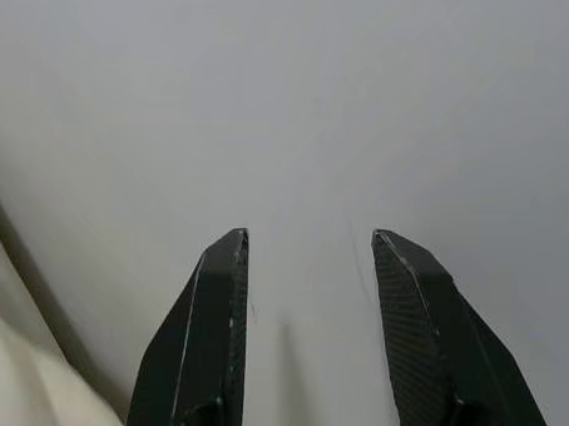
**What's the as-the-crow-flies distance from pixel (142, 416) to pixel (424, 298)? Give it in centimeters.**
4.5

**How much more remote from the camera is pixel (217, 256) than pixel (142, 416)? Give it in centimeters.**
2.6

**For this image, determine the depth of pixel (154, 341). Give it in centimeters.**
7.7

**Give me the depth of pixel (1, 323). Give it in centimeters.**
20.7

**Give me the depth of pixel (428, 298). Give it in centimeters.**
8.3

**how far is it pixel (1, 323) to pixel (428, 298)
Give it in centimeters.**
18.7

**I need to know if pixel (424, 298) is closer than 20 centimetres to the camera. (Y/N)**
Y.

